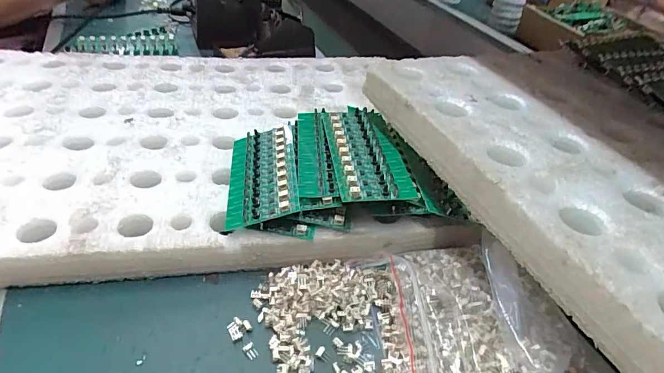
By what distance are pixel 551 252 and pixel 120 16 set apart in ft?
2.488

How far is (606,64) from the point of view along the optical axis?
0.451 meters

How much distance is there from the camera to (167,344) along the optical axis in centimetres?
29.9

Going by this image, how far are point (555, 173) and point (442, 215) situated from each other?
9.5cm

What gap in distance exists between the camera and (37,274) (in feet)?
1.034

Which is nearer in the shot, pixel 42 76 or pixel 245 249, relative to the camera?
pixel 245 249

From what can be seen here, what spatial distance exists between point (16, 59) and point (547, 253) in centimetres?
63.1

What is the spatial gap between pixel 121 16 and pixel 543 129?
695 mm

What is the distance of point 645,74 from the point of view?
41.7 cm

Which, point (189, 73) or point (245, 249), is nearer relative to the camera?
point (245, 249)

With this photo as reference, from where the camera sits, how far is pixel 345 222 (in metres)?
0.360

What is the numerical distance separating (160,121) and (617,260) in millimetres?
431

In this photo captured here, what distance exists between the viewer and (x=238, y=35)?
0.781m

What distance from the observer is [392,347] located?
1.020 feet

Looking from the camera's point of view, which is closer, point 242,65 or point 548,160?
point 548,160

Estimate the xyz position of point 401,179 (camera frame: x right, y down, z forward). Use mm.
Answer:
(59, -6, 362)

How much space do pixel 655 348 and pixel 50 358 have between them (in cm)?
35.5

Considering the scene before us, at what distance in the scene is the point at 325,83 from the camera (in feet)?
1.924

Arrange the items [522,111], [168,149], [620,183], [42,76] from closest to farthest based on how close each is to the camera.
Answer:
1. [620,183]
2. [522,111]
3. [168,149]
4. [42,76]

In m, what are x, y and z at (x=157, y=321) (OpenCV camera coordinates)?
(-0.128, 0.099, 0.312)

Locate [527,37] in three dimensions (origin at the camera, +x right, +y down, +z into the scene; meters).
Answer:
(0.456, -0.348, 0.991)

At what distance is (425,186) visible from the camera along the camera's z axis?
0.387 meters

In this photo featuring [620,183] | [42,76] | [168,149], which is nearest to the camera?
[620,183]
